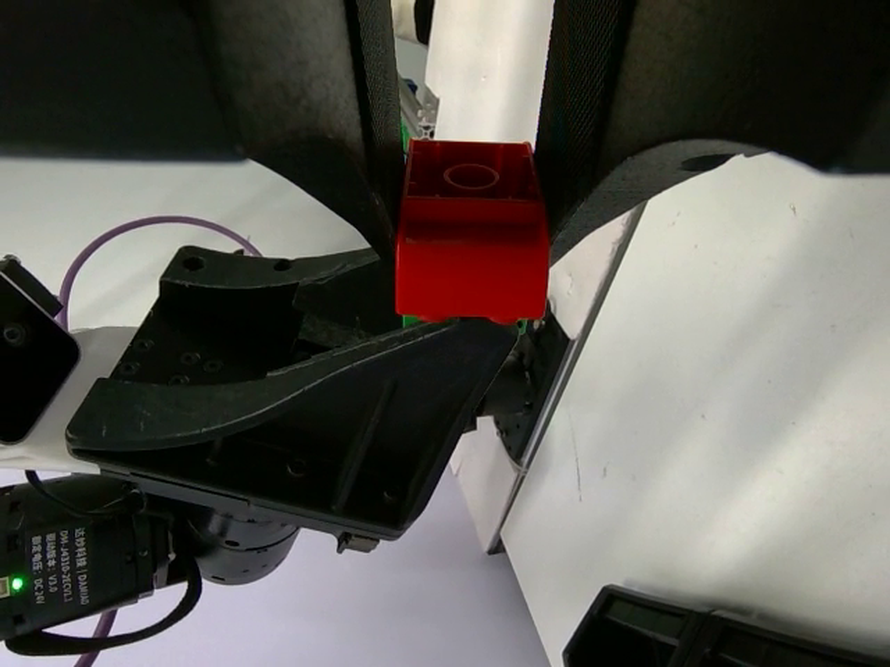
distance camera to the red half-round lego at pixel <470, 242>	10.7 cm
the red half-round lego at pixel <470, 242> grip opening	3.1 cm
